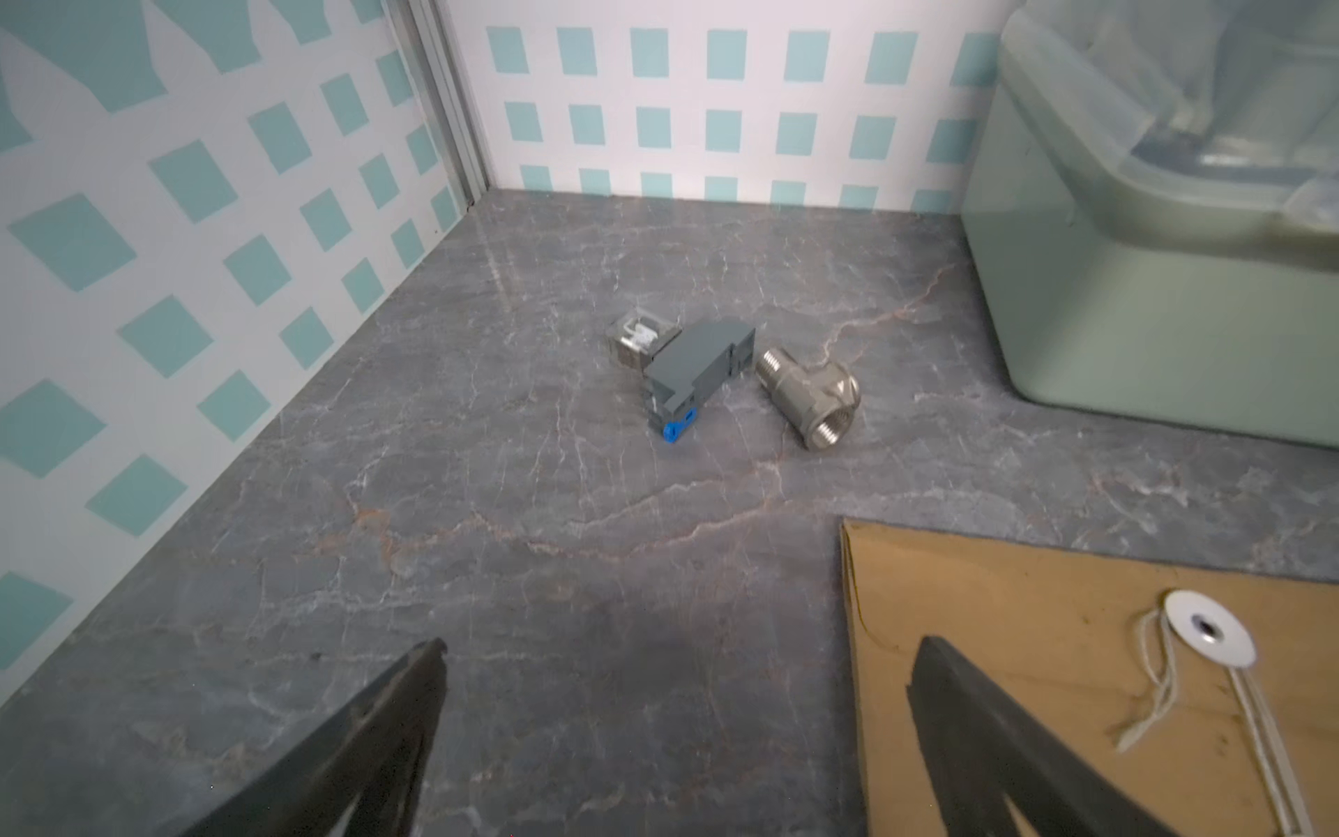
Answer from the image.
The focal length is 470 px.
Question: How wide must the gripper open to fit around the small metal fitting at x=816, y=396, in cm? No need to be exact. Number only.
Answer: 5

